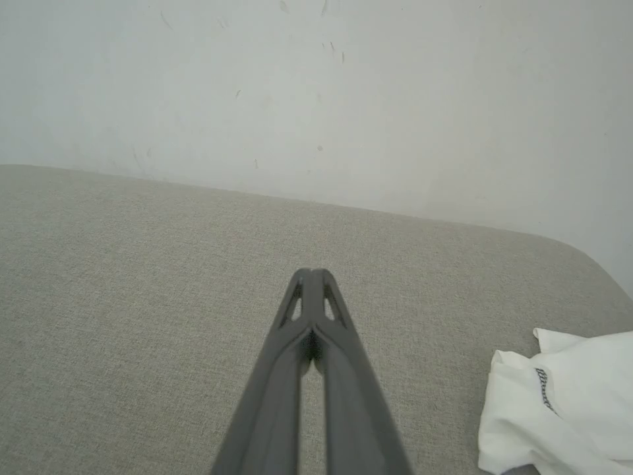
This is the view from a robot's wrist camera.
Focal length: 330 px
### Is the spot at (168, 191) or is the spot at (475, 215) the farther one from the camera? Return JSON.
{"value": "spot at (475, 215)"}

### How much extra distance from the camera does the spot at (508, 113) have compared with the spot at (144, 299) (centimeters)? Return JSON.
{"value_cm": 23.2}

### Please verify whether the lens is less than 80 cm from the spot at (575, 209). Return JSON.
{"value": true}

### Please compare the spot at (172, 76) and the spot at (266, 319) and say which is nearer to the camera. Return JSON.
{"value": "spot at (266, 319)"}

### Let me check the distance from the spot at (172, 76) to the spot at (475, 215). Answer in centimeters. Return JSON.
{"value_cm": 61.7}

